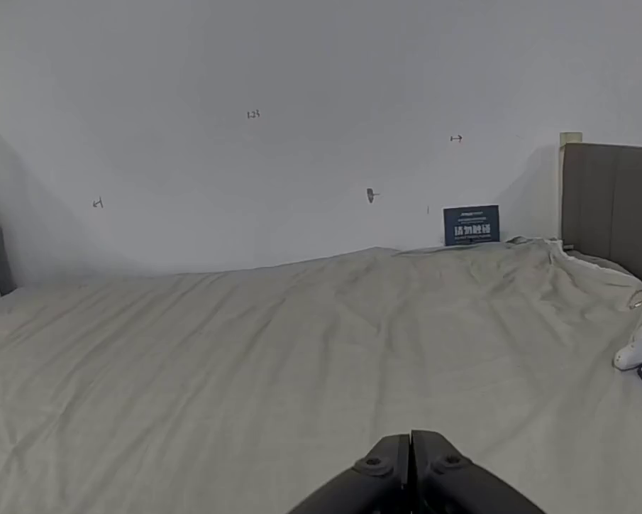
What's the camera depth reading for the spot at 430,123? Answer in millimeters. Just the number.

1120

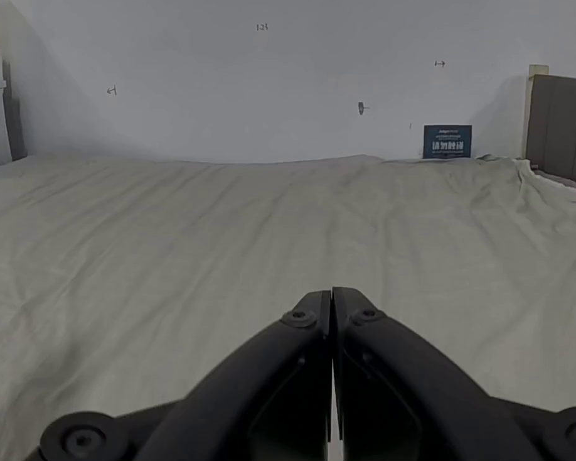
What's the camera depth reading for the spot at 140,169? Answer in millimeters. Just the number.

1131

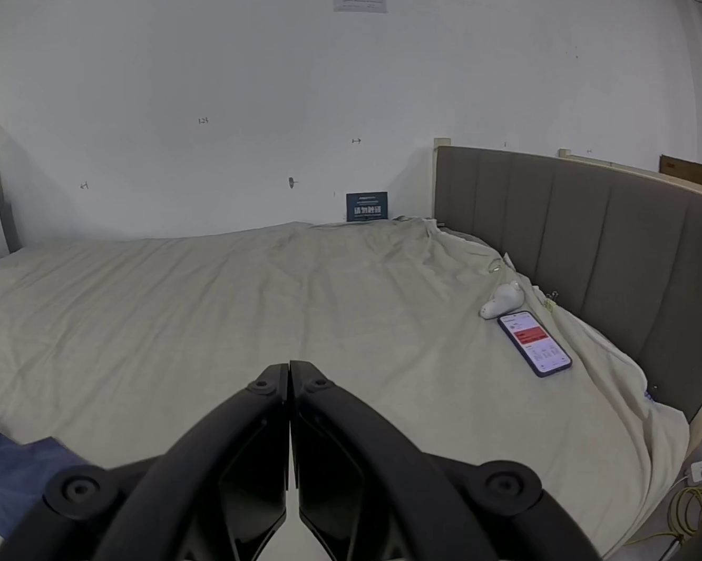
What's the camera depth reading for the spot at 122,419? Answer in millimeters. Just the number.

312

